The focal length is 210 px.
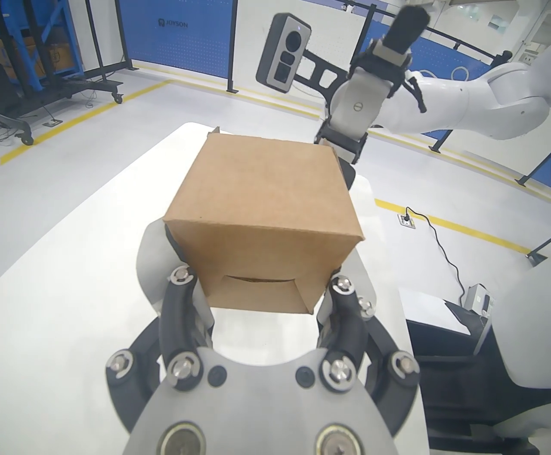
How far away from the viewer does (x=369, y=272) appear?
39.2 cm

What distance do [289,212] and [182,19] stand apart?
3504mm

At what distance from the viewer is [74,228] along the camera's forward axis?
0.318m

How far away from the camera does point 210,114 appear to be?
2.154 m

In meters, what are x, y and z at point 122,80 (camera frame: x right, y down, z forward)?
(-1.756, -1.867, 2.413)

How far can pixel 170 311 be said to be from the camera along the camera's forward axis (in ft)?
0.247

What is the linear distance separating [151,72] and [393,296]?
151.61 inches

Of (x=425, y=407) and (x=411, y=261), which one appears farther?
(x=411, y=261)

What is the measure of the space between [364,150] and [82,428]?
2.683 m

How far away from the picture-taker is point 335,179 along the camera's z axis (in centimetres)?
11.0

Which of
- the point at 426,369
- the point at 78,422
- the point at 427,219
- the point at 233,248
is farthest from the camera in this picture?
the point at 427,219

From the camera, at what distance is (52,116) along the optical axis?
1.657 m

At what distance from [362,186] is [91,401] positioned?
690mm

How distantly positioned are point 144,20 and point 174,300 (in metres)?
3.820

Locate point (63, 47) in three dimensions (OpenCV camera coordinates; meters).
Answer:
(-2.107, -1.937, 1.886)

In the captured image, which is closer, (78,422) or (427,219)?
(78,422)

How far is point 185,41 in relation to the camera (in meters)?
2.458

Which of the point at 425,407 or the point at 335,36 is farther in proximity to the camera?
the point at 335,36

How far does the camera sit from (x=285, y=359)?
261mm

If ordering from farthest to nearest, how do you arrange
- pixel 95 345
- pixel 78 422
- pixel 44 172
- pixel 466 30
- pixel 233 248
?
pixel 466 30 > pixel 44 172 > pixel 95 345 > pixel 78 422 > pixel 233 248

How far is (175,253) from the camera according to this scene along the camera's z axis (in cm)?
9.5

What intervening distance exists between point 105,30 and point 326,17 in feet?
8.740

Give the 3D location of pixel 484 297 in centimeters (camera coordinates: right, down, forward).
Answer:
(125.2, 37.3, 107.5)
